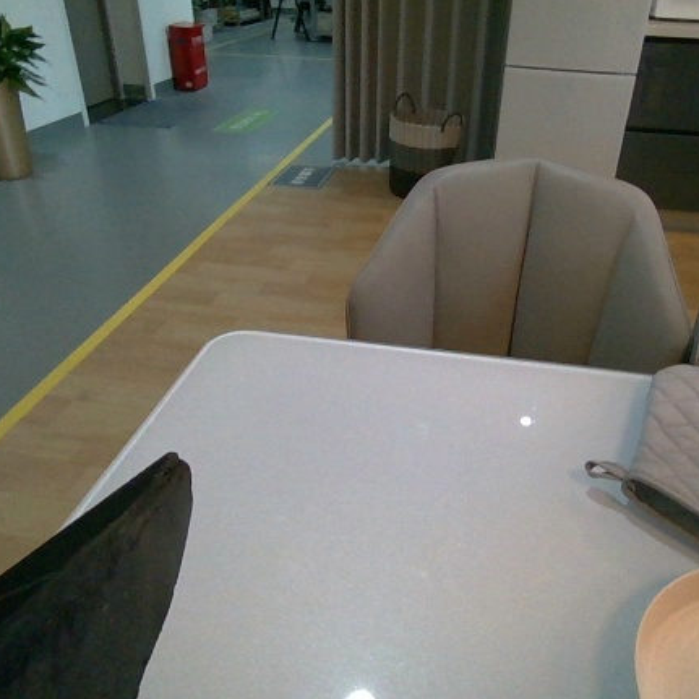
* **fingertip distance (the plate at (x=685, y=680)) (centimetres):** 42.9
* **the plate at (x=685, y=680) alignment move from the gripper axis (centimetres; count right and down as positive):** (18.6, 34.1)
